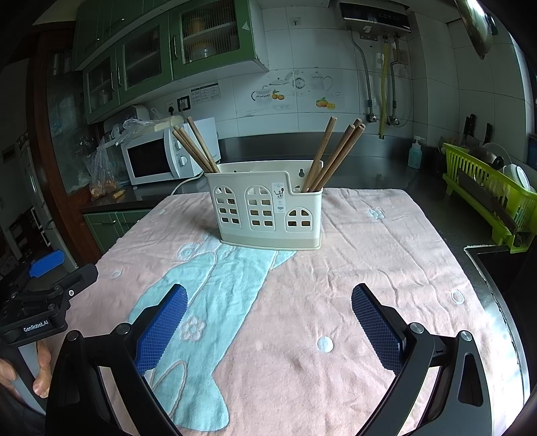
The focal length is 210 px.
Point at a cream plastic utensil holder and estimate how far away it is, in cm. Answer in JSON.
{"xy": [261, 209], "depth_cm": 33.2}
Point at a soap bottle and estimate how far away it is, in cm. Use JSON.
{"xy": [415, 155], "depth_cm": 75.5}
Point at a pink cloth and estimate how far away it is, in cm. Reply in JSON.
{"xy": [278, 385], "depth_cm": 17.2}
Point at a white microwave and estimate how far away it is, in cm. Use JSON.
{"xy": [155, 156], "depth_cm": 81.2}
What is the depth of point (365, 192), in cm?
53.3
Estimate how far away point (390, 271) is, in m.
0.282
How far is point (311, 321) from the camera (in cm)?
23.7
